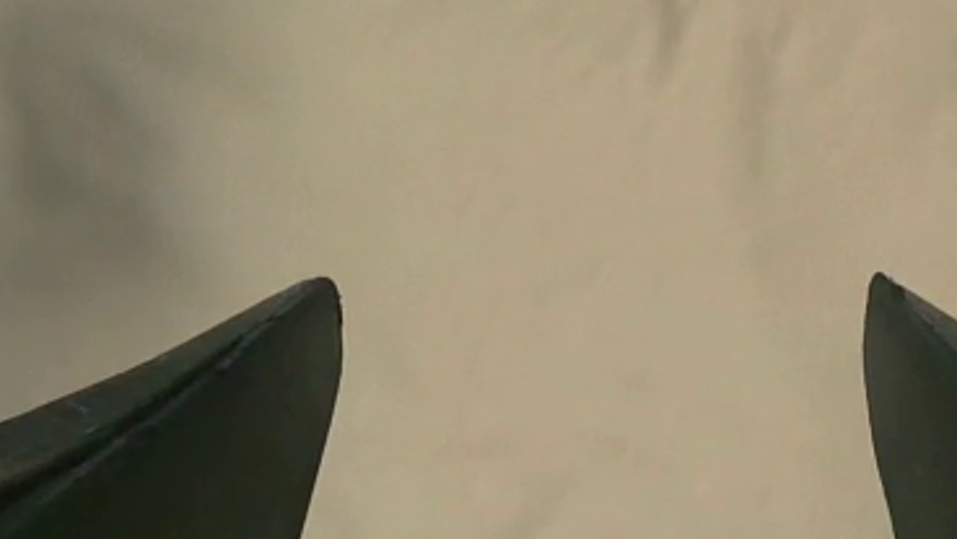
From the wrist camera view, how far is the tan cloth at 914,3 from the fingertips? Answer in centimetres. 19.7
